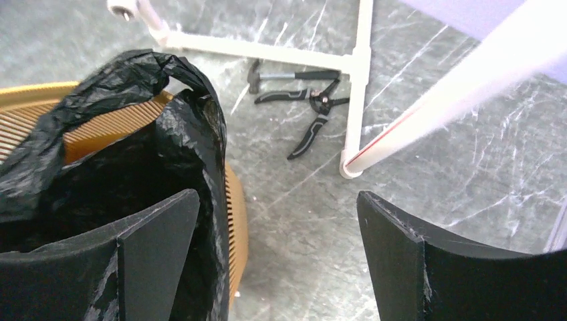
<question>If this photo were printed on thin paper and viewed from the back against a light, which side would the bag @ (115, 176) be on, left or right?</question>
<answer>right</answer>
<question>If you kept only the pixel columns with index above width / 2, would the white pipe @ (522, 48) still be visible?</question>
<answer>yes</answer>
<question>In image pixel coordinates, with x growing rightward, does the hammer @ (321, 75) have a smaller x value than the white pipe @ (522, 48)?</question>
<answer>yes</answer>
